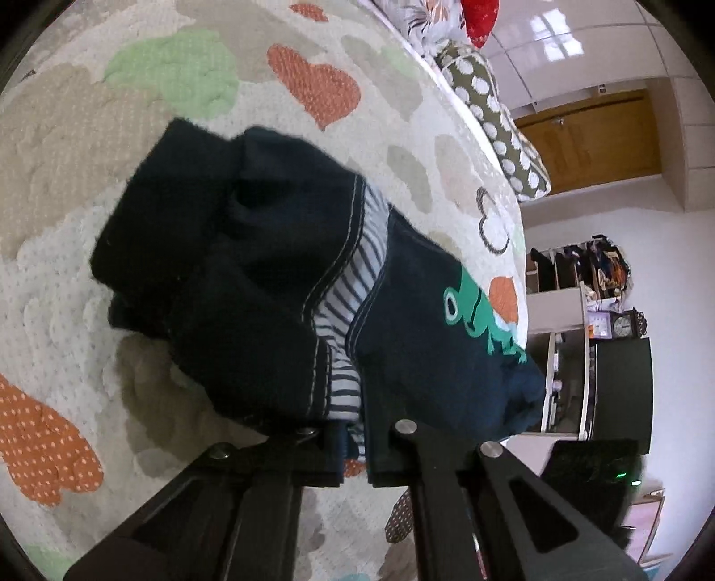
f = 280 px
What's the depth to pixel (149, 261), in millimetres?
74 mm or so.
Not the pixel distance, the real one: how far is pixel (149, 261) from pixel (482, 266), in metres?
Around 0.332 m.
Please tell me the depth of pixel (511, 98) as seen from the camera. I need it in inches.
Looks like 51.1 in.
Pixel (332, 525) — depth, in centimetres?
Its depth is about 12.9 cm.
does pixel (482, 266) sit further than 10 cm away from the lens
Yep.
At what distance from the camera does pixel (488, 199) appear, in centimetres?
About 36.3 cm.
